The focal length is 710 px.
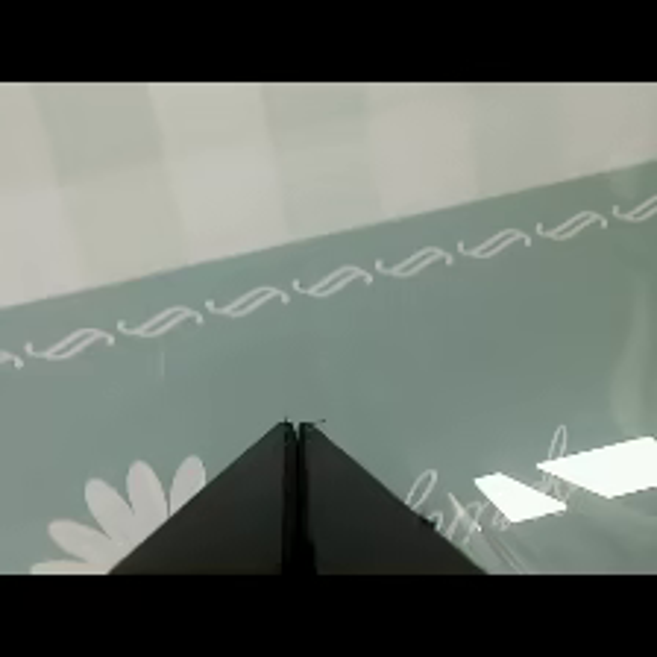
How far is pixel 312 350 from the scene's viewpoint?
0.295 metres

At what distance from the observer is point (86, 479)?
28.9 cm

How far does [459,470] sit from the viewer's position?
32.4 cm

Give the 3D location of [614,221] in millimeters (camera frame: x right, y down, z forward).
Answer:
(135, -52, 307)

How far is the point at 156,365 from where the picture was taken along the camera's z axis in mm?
283

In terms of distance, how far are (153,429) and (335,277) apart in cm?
9.8

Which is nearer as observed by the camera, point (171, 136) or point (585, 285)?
point (171, 136)

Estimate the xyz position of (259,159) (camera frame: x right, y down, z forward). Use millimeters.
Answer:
(-18, -69, 269)

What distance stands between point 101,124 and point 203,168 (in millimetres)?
39

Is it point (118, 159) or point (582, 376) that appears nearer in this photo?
point (118, 159)

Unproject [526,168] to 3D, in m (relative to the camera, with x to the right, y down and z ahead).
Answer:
(0.092, -0.071, 0.292)

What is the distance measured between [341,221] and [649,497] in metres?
0.211

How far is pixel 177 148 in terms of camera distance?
0.858 ft

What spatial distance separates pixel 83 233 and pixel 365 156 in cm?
11.2

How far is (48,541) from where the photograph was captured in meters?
0.292

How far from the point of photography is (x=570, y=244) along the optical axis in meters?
0.306

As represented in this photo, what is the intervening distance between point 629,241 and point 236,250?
17.4cm

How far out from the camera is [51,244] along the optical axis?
262 millimetres

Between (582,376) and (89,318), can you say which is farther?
(582,376)

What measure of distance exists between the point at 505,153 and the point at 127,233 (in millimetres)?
155

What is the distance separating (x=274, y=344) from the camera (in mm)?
291
